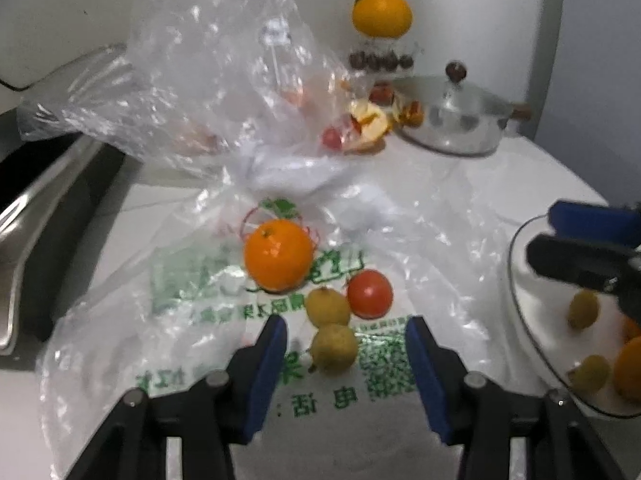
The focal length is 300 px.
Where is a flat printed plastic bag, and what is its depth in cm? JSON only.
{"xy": [201, 286], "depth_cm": 18.5}
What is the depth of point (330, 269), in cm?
20.6
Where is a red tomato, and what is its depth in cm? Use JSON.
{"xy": [369, 294], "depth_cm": 16.9}
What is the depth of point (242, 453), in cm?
11.8
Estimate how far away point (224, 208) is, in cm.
18.9
